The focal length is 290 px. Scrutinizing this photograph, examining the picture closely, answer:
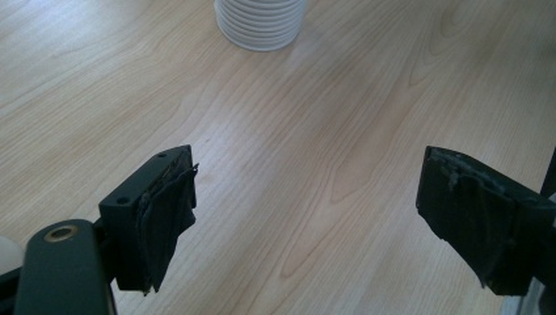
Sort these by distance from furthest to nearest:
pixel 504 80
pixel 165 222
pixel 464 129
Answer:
pixel 504 80, pixel 464 129, pixel 165 222

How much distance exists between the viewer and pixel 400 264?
184 millimetres

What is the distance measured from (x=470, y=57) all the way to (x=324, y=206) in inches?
8.15

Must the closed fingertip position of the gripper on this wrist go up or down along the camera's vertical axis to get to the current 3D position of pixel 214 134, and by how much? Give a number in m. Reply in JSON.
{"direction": "up", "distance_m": 0.024}

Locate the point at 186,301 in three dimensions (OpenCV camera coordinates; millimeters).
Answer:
(-52, 81, 161)

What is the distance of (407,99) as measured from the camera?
23.5 centimetres

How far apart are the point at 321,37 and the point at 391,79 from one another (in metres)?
0.07

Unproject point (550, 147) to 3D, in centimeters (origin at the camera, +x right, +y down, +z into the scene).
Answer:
(22.8, -0.8, 23.7)

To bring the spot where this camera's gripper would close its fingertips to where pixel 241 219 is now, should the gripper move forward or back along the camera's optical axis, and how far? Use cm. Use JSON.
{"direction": "forward", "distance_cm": 6.8}

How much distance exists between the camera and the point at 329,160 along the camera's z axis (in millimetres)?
205

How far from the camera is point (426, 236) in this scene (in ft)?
0.64

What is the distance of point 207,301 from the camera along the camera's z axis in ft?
0.53

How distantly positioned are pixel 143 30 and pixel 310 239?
20.5cm

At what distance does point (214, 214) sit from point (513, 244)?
0.497 ft

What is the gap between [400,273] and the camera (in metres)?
0.18

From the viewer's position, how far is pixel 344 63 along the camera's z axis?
240 mm

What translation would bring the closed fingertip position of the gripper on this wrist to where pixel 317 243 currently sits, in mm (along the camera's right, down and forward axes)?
(16, 47, 69)

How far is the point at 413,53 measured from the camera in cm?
25.5

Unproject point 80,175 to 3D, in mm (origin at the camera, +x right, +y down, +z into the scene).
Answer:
(-125, 11, 179)

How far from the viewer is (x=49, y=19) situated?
0.718ft

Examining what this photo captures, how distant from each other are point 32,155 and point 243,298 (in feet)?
0.53

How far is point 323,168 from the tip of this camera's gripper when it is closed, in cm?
9.2

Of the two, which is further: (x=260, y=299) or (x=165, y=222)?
(x=260, y=299)

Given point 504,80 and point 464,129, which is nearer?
point 464,129

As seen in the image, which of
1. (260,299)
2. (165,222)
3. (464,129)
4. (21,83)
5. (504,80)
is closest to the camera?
(165,222)

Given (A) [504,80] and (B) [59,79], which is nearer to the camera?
(B) [59,79]

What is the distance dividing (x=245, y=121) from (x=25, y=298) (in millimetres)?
171
